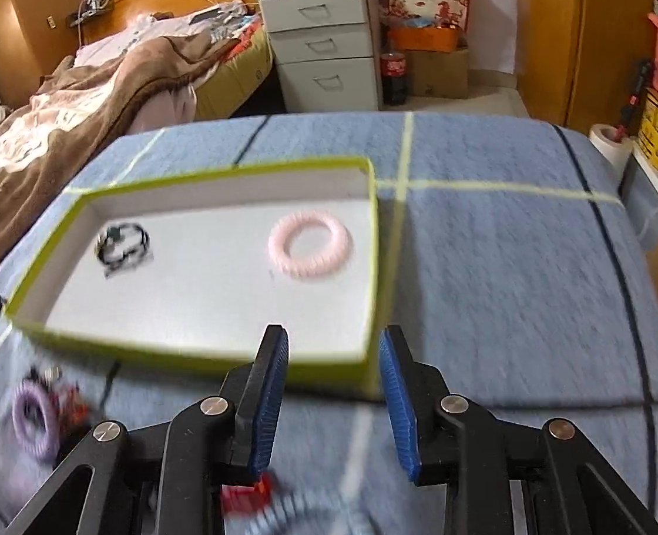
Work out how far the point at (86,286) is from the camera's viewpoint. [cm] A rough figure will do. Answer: roughly 25 centimeters
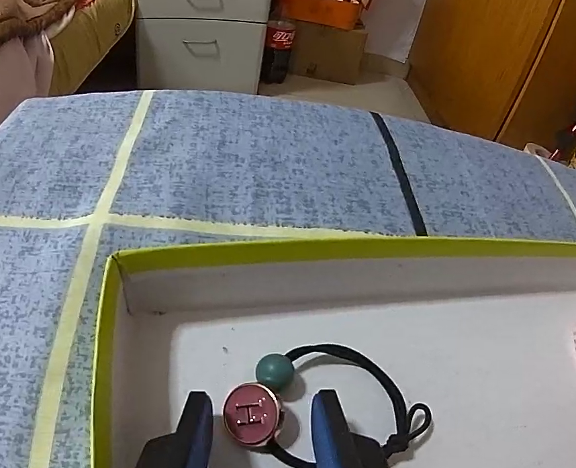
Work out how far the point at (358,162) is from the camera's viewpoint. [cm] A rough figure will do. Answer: roughly 24 centimeters
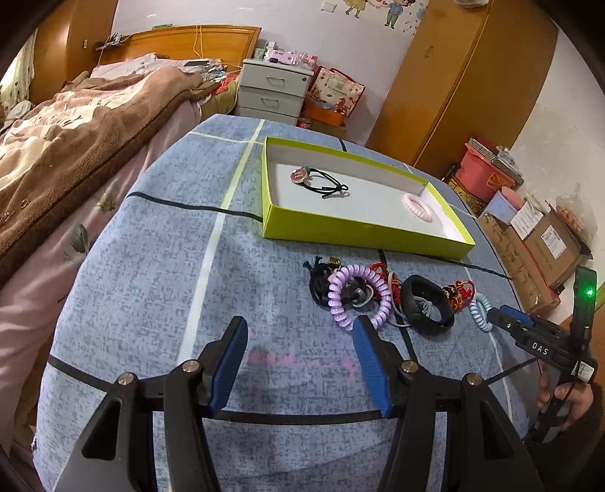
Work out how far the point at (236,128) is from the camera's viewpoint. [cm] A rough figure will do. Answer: roughly 33 centimeters
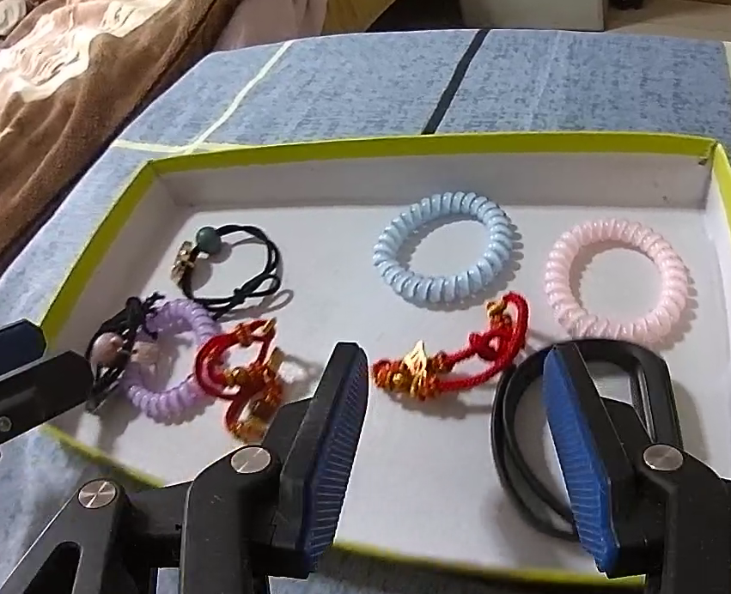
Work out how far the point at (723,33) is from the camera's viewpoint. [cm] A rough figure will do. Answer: roughly 98 centimeters
